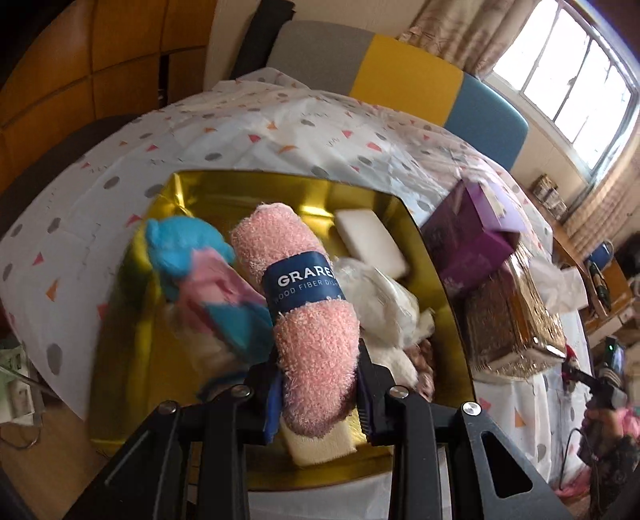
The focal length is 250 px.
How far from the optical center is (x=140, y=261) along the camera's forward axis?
17.6cm

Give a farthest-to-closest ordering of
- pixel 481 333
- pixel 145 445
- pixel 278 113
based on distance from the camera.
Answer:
pixel 278 113 > pixel 481 333 > pixel 145 445

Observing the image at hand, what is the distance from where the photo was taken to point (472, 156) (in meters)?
0.622

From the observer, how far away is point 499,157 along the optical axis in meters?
0.719

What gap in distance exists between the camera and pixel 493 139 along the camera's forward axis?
2.247 feet

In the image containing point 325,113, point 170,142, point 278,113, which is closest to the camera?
point 170,142

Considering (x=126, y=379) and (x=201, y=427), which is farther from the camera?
(x=126, y=379)

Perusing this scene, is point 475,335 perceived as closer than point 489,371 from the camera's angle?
No

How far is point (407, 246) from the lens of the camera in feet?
0.876

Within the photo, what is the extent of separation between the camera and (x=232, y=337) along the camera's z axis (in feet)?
0.417

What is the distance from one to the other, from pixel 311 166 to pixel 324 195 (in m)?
0.105

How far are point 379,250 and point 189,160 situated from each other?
319 mm

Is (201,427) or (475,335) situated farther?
(475,335)

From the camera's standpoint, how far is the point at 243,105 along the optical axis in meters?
0.468

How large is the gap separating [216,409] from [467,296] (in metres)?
0.286

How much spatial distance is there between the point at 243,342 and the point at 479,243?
21.5 cm

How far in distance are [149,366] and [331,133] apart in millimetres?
493

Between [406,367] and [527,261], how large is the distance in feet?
0.688

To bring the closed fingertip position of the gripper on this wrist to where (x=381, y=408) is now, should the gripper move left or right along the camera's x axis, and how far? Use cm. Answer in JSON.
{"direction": "right", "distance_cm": 2.2}

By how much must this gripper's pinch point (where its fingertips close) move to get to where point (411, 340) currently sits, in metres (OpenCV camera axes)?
(0.079, 0.017, 0.062)

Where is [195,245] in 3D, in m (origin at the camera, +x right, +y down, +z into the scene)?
(-0.084, -0.024, 0.155)

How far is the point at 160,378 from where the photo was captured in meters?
0.153

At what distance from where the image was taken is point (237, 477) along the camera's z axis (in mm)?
43

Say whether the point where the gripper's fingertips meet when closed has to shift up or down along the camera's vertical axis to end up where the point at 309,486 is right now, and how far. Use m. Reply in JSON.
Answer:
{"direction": "down", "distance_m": 0.080}

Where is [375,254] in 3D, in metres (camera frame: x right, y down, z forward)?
(0.061, -0.027, 0.255)

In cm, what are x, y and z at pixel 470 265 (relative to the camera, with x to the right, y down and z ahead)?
(15.7, -1.5, 21.7)

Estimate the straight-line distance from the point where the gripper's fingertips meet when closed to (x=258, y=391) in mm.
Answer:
56
